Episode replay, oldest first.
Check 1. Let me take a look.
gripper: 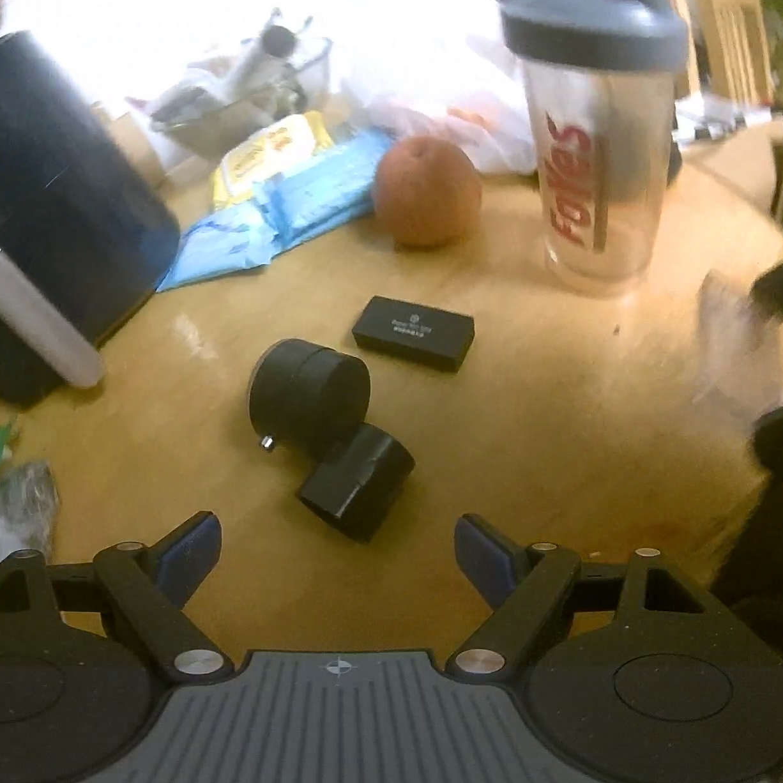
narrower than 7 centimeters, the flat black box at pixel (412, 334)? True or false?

True.

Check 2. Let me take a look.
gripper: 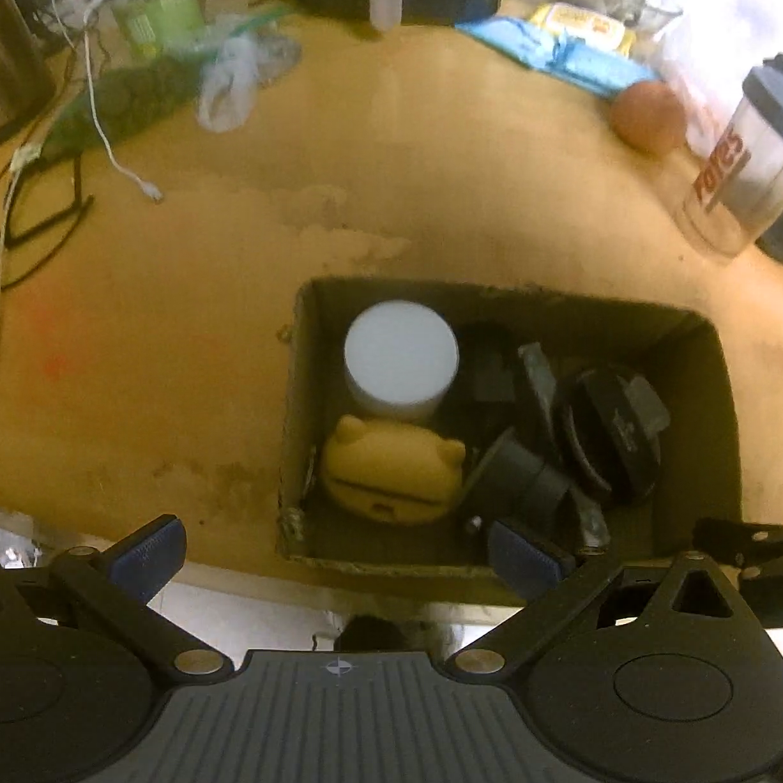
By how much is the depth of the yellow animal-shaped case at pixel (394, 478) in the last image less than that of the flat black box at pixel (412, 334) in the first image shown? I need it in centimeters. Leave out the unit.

5.3

